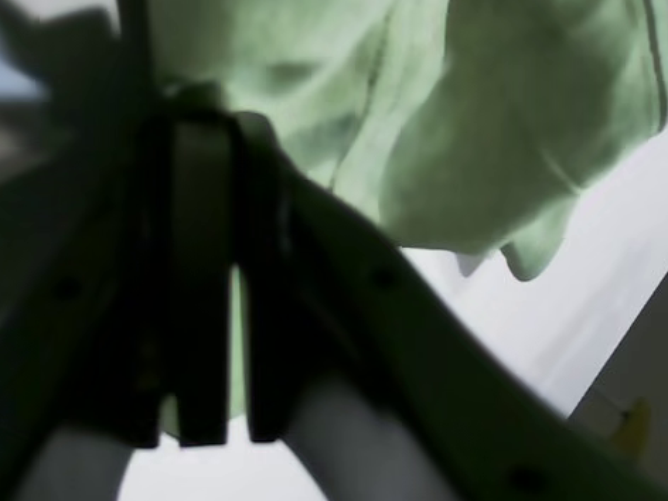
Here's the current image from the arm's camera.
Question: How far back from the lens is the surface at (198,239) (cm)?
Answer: Approximately 9.5 cm.

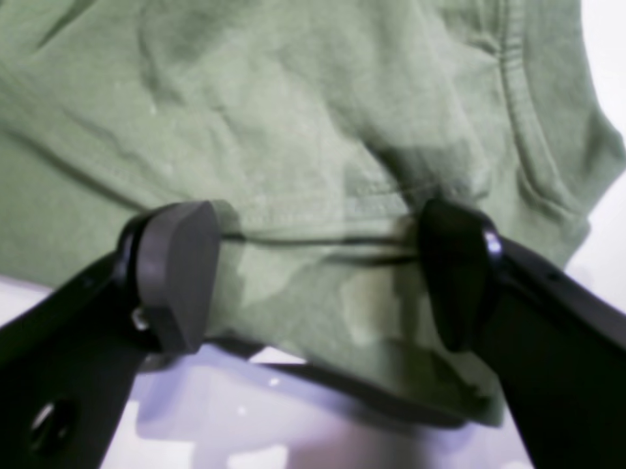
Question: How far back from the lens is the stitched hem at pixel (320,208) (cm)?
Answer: Approximately 10.3 cm.

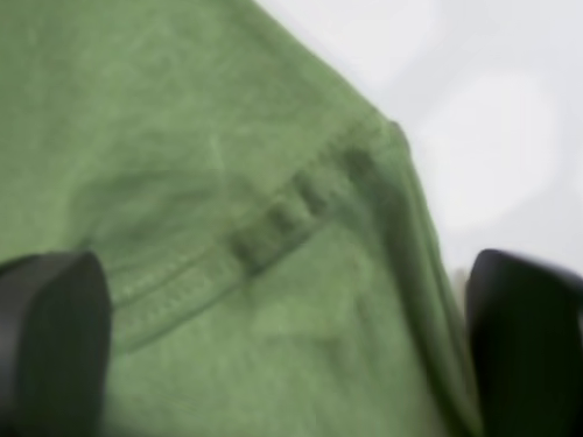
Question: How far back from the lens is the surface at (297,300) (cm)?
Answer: Approximately 10.3 cm.

